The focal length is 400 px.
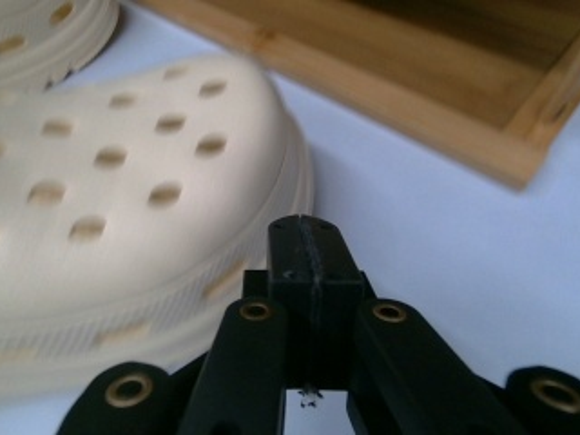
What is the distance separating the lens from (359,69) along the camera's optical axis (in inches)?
8.72

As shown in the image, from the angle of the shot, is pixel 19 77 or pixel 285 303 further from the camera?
pixel 19 77

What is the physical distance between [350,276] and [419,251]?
10.0 centimetres

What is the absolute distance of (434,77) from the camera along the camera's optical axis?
0.214m

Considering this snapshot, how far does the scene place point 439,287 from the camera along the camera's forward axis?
0.526 ft

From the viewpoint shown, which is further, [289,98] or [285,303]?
[289,98]

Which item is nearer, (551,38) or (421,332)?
(421,332)

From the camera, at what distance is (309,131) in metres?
0.207

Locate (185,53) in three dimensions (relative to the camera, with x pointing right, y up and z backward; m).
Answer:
(-0.068, 0.106, -0.249)

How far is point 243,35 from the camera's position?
0.243m

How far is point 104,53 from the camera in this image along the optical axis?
259 millimetres

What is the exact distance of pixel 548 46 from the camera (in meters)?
0.219

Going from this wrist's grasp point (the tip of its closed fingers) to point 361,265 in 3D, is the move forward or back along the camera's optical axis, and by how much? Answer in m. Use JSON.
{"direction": "forward", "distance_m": 0.053}

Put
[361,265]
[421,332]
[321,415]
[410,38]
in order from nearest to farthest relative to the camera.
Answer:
[421,332], [321,415], [361,265], [410,38]

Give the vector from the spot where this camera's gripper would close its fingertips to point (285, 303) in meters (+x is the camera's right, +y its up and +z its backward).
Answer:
(-0.001, -0.010, 0.036)

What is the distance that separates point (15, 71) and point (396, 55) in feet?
0.803

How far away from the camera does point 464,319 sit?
15.4cm

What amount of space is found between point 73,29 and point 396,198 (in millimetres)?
236

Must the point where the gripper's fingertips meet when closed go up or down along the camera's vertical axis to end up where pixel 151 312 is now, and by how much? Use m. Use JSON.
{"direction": "down", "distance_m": 0.022}

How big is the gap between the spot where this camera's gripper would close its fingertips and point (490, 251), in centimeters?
9.8

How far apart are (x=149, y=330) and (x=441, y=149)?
153 millimetres

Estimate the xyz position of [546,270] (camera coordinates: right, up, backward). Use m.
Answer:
(0.100, -0.021, -0.161)

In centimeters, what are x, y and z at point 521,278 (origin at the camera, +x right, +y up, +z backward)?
(9.0, -2.4, -16.1)

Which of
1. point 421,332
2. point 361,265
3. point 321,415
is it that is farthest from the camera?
point 361,265

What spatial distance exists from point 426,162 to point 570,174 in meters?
0.059

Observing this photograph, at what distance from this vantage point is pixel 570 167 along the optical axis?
0.182m

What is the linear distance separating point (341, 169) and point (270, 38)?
102 mm
